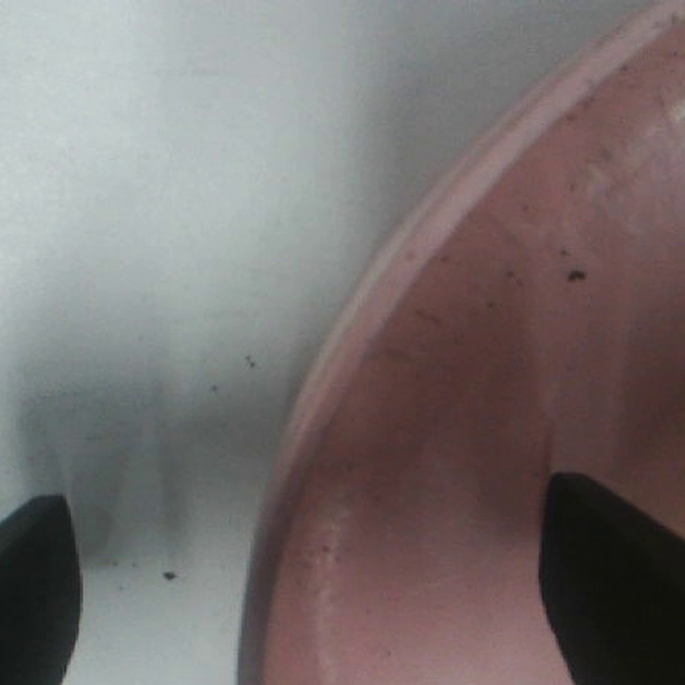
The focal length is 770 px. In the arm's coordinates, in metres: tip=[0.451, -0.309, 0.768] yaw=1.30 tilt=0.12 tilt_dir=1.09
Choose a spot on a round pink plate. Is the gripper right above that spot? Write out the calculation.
Round pink plate: at (537, 385)
Where the gripper would land: (293, 538)
Offset right in the picture ≈ 0.038 m
Offset up in the picture ≈ 0.024 m
Picture right, in the arm's axes = (cos(yaw), sin(yaw)) = (cos(1.30), sin(1.30)) = (0.267, 0.964)
Picture up, in the arm's axes = (-sin(yaw), cos(yaw)) = (-0.964, 0.267)
Move = offset right × picture right + offset up × picture up = 0.038 × (0.267, 0.964) + 0.024 × (-0.964, 0.267) = (-0.013, 0.043) m
Goal = tip + move = (0.451, -0.309) + (-0.013, 0.043) = (0.438, -0.266) m
Length of the move = √((-0.013)² + 0.043²) = 0.045 m
Lined up (within 0.02 m)? 0.045 ≥ 0.02, so no
